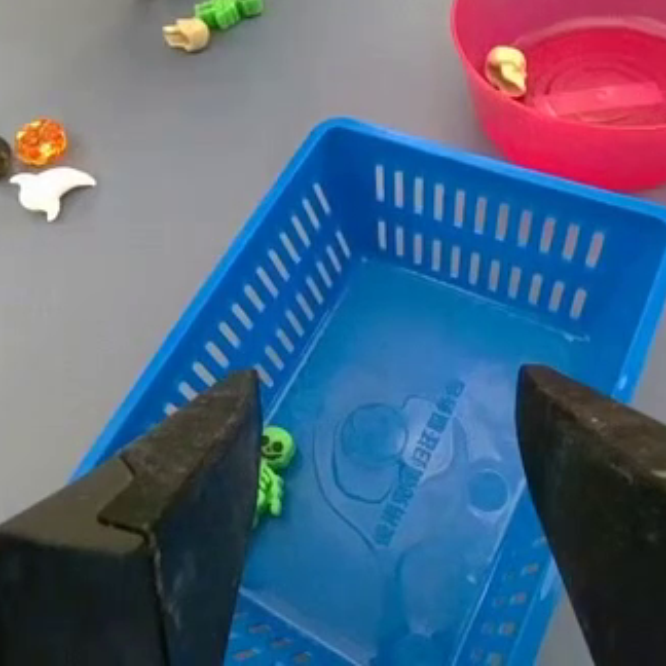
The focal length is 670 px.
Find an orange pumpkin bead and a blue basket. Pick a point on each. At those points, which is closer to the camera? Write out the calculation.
Orange pumpkin bead: at (42, 138), depth ≈ 31.4 cm
Blue basket: at (430, 268), depth ≈ 24.0 cm
Compare the depths: 24.0 < 31.4
Closer: blue basket
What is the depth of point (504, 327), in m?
0.227
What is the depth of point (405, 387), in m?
0.223
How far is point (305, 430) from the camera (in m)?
0.221
